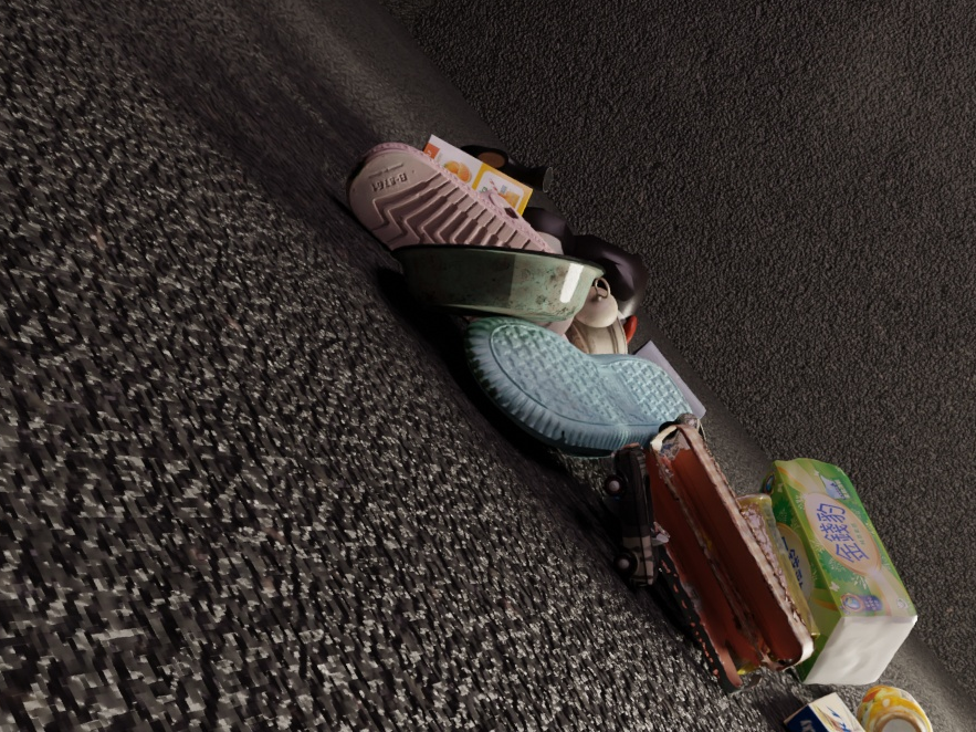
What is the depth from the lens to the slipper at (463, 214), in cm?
84.3
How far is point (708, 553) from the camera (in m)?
0.68
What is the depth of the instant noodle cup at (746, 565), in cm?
75.6
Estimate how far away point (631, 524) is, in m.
0.67
